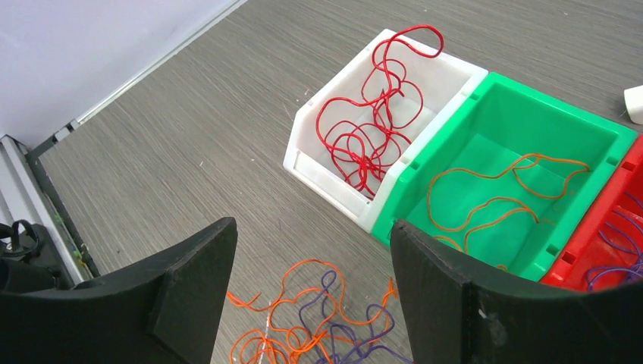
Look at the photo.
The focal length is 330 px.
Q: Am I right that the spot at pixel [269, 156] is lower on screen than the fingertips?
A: No.
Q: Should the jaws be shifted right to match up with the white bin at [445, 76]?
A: Yes.
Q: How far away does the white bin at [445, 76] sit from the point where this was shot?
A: 32.4 centimetres.
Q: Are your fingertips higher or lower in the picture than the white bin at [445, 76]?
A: Lower.
